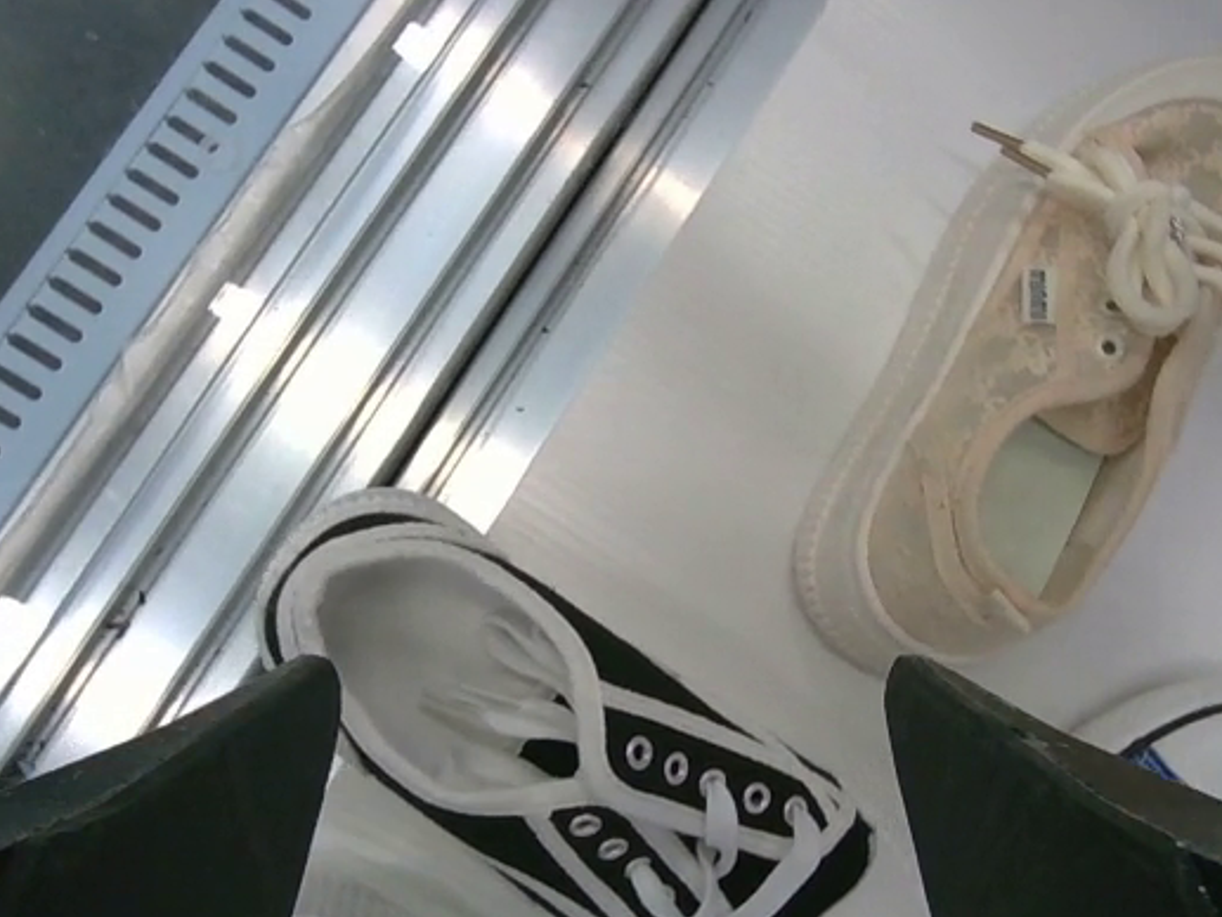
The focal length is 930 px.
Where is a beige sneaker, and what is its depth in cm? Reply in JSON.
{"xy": [1064, 239], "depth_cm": 29.8}
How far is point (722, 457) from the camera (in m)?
0.331
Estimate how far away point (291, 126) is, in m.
0.308
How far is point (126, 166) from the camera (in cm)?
29.9
